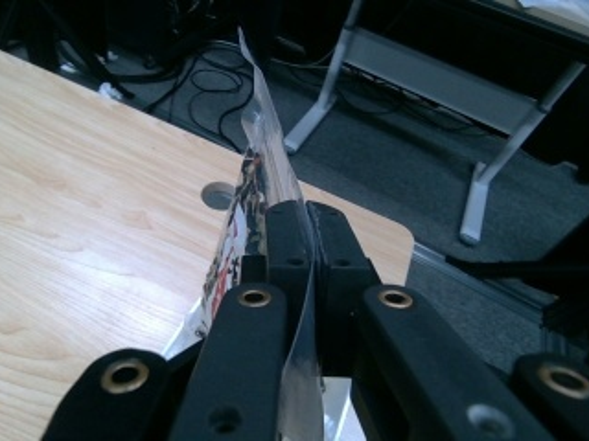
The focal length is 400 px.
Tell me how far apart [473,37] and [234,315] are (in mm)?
1646

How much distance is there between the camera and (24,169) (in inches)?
18.07

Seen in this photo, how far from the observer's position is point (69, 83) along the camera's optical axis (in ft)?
1.885

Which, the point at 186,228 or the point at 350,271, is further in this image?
the point at 186,228

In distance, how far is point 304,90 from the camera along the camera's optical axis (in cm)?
182.0

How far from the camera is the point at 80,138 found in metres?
0.510

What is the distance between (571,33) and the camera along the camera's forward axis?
88.4 centimetres

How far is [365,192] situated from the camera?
1493 millimetres

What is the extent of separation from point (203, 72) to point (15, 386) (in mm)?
1627

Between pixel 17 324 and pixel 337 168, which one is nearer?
pixel 17 324

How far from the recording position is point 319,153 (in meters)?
1.567

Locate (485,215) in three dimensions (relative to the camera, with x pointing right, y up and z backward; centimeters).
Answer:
(71.7, 1.7, -156.5)

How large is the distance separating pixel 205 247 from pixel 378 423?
0.400 metres

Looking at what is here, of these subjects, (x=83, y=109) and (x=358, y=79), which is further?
(x=358, y=79)

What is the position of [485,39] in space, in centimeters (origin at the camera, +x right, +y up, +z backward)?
(65.3, 62.5, -142.3)

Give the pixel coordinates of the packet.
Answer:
(260, 157)

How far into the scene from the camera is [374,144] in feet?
5.543

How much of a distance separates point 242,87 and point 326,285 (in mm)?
1767
